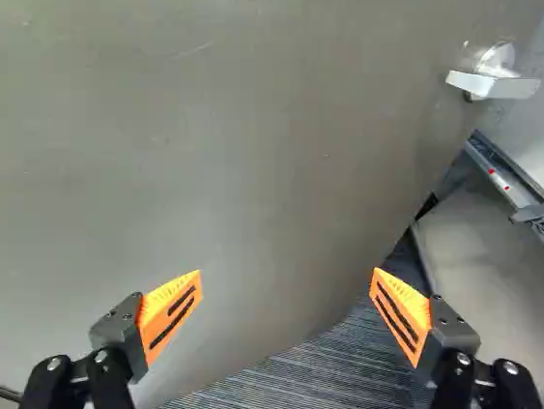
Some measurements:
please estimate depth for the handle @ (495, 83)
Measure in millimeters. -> roughly 280 millimetres
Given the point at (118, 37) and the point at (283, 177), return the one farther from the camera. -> the point at (283, 177)
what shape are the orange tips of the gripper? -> they're flat wedges with slanted ends and dark slots in them.
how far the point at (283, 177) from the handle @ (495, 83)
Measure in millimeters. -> roughly 287 millimetres
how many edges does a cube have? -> twelve edges
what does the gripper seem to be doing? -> probably opening or closing a door
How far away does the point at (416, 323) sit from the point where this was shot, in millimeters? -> roughly 115 millimetres
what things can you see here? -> a big grey panel with a metal handle, a gripper with two orange fingertips, a striped dark floor and some metal hardware on the right.
